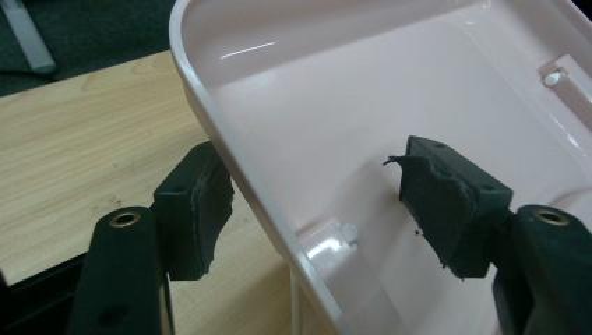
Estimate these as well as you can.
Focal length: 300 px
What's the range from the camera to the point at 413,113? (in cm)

Roughly 15.9 cm.

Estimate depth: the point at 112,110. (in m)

Roughly 0.244 m.

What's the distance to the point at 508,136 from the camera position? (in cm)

Roughly 17.3 cm.

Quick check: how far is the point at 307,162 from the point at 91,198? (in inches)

Roughly 6.5 in.

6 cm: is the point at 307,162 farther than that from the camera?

Yes.

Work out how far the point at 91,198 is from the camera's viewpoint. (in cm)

Roughly 20.3 cm.

